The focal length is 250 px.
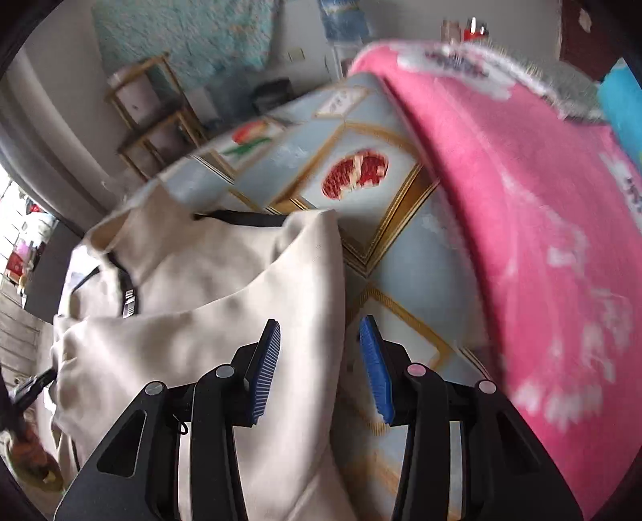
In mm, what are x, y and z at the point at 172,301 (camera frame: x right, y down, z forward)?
(-137, 34, 201)

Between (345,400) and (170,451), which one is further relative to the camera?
(345,400)

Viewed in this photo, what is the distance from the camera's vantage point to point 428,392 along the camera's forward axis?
6.5 centimetres

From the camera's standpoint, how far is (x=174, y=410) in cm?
6.3

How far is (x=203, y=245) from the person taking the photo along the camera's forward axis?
0.760ft

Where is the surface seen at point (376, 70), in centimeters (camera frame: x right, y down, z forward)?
(9.6, -32.3, 30.7)

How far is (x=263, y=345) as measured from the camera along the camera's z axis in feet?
0.314

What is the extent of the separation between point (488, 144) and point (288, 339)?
0.251 m

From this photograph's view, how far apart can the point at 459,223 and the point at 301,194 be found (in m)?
0.147

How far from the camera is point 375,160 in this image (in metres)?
0.207

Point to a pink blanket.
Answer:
[533, 224]

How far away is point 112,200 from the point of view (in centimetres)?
116.0

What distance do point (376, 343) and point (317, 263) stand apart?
79 millimetres

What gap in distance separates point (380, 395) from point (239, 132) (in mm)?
402

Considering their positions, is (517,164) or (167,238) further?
(167,238)

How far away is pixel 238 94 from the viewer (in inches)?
47.45

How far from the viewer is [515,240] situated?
0.472ft

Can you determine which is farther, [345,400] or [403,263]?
[403,263]
